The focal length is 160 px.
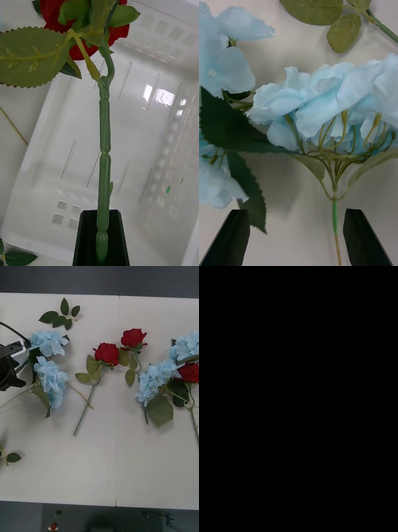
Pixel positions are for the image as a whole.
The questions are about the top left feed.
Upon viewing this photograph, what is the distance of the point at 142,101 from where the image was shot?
31.3 centimetres

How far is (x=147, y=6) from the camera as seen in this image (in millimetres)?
227

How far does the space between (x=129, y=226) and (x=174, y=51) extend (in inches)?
12.76

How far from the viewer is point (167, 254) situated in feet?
0.740

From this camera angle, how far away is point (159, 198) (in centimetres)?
29.9

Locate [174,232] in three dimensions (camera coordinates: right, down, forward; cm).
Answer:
(11.1, 14.2, 23.2)

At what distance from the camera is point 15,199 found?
0.827ft

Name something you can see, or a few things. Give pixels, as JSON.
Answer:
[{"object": "red flower", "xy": [81, 24]}]

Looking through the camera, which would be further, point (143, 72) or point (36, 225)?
point (143, 72)

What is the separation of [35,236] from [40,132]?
0.148 m

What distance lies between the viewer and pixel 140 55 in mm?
310

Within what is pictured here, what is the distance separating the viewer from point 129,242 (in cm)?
25.2

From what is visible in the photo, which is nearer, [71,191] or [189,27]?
[189,27]

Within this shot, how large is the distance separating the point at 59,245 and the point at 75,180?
0.114m

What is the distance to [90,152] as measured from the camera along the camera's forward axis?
1.002ft

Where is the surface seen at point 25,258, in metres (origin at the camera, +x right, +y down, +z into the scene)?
(-0.133, 0.231, 0.298)

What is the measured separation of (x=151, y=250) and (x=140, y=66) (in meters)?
0.312
